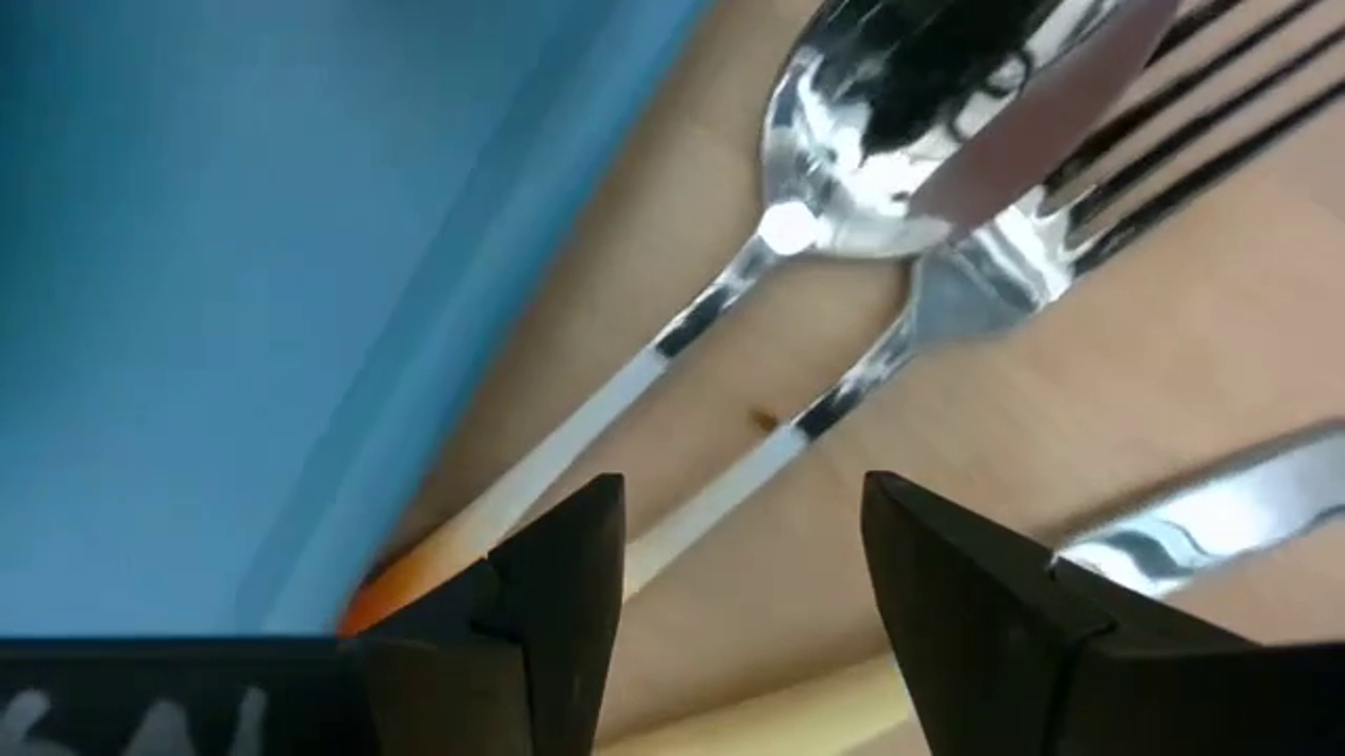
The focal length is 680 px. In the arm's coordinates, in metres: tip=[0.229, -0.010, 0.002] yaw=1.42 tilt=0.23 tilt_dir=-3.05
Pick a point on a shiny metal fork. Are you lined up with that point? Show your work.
Shiny metal fork: pixel (992, 280)
Where the gripper would land: (737, 477)
Gap right in the picture ≈ 0.041 m
Gap up in the picture ≈ 0.035 m
Picture right, in the arm's axes = (cos(yaw), sin(yaw)) = (cos(1.42), sin(1.42)) = (0.150, 0.989)
Picture up, in the arm's axes = (-sin(yaw), cos(yaw)) = (-0.989, 0.150)
Move = gap right · picture right + gap up · picture up = 0.041 · (0.150, 0.989) + 0.035 · (-0.989, 0.150) = (-0.028, 0.046) m
Goal = tip + move = (0.229, -0.010) + (-0.028, 0.046) = (0.201, 0.036) m
Distance to move = √((-0.028)² + 0.046²) = 0.054 m
Lined up (within 0.02 m)? 0.054 ≥ 0.02, so no
